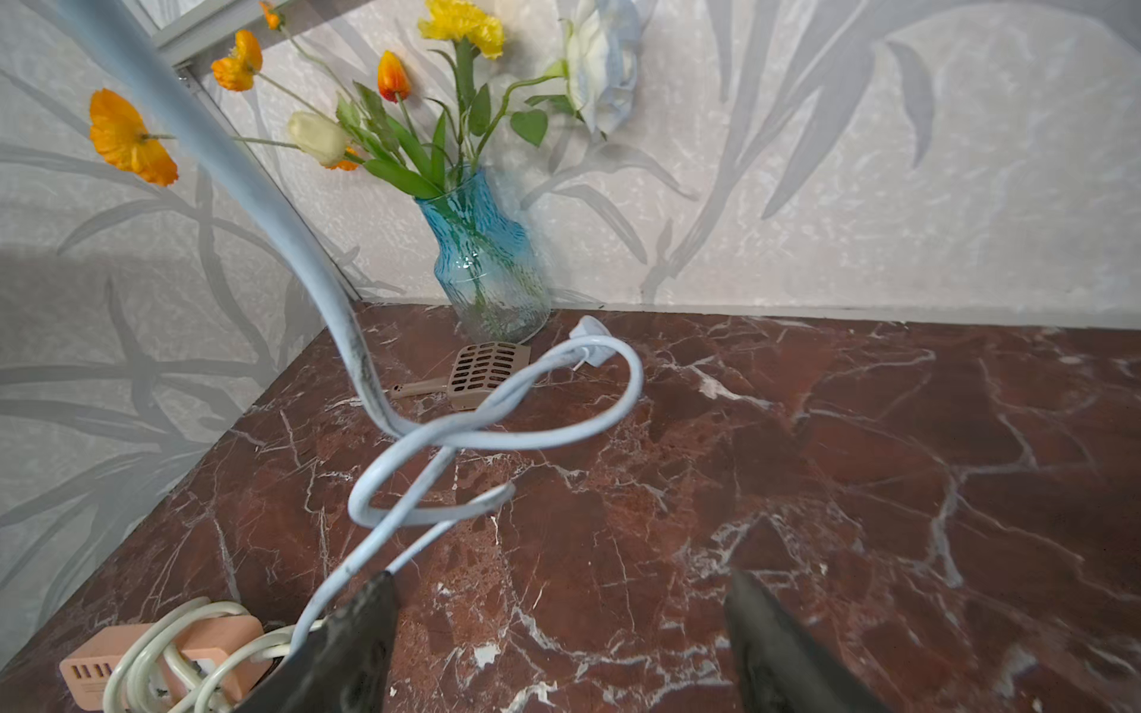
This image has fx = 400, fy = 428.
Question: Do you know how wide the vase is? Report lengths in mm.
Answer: 118 mm.

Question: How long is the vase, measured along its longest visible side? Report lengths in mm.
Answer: 189 mm.

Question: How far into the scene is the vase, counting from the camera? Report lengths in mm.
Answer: 472 mm.

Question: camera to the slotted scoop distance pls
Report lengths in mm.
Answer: 497 mm.

